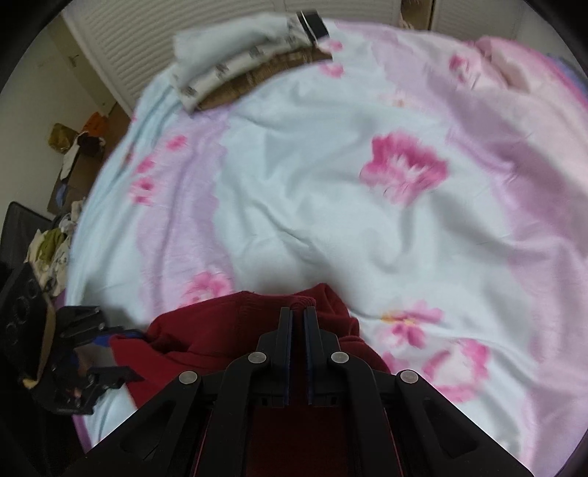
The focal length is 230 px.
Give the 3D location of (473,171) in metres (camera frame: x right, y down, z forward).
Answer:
(0.150, -0.069, 0.140)

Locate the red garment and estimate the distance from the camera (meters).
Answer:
(228,330), 0.135 meters

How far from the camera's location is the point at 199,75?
9.17 inches

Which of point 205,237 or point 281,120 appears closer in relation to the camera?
point 205,237

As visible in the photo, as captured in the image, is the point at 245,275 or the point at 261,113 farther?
the point at 261,113

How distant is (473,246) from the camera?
143mm

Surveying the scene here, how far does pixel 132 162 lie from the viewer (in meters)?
0.305

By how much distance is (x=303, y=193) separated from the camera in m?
0.200

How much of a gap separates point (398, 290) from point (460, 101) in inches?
10.71

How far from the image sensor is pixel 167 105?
32.8cm

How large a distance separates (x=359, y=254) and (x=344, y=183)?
6.3 centimetres

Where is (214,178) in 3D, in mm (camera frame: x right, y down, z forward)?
(-97, -87, 244)

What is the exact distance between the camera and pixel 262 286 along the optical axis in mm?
201

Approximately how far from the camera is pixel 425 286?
164mm

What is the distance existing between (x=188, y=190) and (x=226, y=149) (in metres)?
0.071

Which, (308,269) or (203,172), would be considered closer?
(308,269)

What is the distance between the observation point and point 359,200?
18.3 centimetres

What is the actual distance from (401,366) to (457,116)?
11.73 inches
